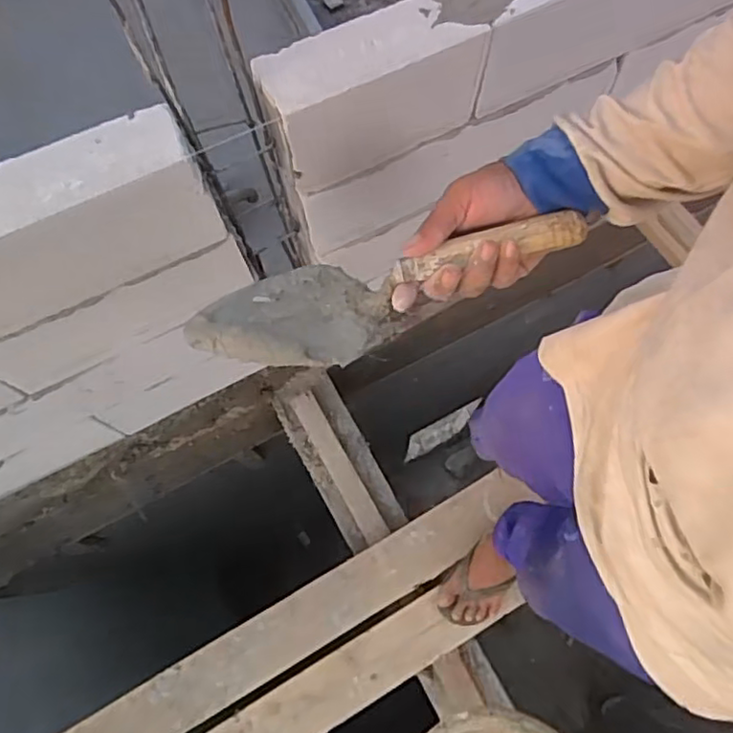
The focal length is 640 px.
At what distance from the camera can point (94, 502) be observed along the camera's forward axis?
150.1 centimetres

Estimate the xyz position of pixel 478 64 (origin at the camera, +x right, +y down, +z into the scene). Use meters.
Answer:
(0.153, -0.413, 0.817)

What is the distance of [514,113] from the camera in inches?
38.23

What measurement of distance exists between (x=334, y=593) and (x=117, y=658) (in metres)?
0.981

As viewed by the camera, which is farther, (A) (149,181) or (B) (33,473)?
(B) (33,473)

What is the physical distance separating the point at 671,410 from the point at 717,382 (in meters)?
0.037

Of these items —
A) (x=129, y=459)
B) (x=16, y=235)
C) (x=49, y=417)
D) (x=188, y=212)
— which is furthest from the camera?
(x=129, y=459)

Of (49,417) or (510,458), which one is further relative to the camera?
(49,417)

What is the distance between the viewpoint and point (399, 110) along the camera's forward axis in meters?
0.829

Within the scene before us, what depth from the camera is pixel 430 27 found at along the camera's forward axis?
76.1cm

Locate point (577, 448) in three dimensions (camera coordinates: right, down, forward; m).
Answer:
(0.194, 0.071, 0.594)

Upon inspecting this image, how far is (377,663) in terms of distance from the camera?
1.264 metres

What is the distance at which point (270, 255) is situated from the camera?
1.124 meters

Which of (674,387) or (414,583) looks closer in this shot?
(674,387)

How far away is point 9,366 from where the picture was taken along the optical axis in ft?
3.080

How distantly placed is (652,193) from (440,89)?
1.549 feet

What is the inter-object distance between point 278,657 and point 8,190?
94.9 centimetres

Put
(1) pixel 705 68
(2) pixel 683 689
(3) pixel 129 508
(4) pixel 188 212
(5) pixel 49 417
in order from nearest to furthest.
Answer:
(1) pixel 705 68 < (2) pixel 683 689 < (4) pixel 188 212 < (5) pixel 49 417 < (3) pixel 129 508

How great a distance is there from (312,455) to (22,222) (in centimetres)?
86.3

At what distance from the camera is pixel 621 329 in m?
0.496

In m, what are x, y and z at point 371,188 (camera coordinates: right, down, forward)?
(0.009, -0.284, 0.978)

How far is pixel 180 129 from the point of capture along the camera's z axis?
2.390 feet

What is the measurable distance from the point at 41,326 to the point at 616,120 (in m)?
0.768
